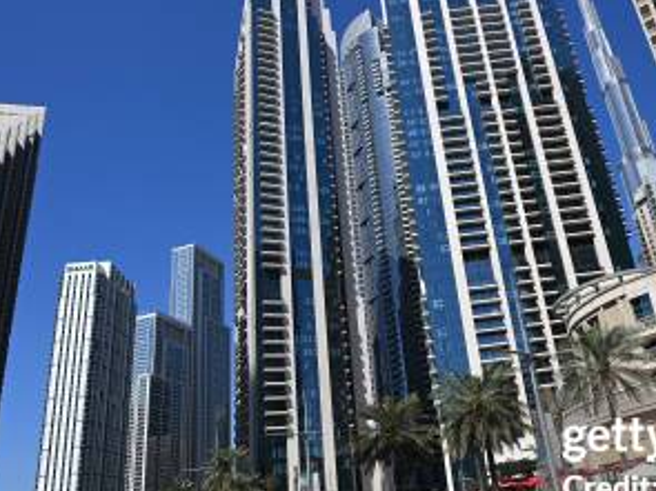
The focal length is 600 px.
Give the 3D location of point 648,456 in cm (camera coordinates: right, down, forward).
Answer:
(1785, 1174, 2993)

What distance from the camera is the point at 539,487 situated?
45.5m

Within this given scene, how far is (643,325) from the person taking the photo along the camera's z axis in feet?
171

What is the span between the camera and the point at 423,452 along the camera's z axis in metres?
50.0

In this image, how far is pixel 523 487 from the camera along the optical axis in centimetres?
5214

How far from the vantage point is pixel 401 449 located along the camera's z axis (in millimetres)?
50075

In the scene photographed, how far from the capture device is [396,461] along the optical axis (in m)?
56.1

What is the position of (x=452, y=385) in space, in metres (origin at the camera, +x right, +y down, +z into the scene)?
(10.12, 11.24, 45.57)

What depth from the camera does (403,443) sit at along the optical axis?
4933 cm

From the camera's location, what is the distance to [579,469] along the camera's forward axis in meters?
39.6

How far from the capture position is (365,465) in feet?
168

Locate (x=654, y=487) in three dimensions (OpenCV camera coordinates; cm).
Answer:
(1697, 1256, 2769)
